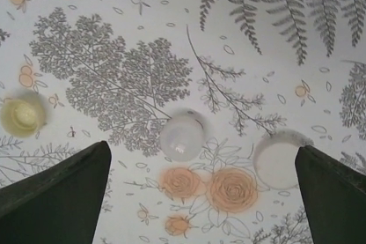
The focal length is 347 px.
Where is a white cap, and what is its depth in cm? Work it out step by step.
Location: (280, 159)
Opposite edges: (267, 185), (290, 131)
Span in the image = √((290 - 267)² + (185 - 131)²) = 59 px
True span ≈ 4.3 cm
Depth = focal length · true span / span in the image = 347 · 4.3 / 59 = 25.3 cm
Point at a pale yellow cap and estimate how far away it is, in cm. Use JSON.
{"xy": [23, 114], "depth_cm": 25.3}
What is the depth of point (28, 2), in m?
0.245
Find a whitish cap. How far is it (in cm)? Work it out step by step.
Location: (183, 135)
Opposite edges: (166, 154), (198, 122)
Span in the image = √((198 - 166)² + (154 - 122)²) = 45 px
True span ≈ 3.3 cm
Depth = focal length · true span / span in the image = 347 · 3.3 / 45 = 25.4 cm
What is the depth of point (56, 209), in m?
0.098
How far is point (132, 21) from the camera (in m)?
0.243
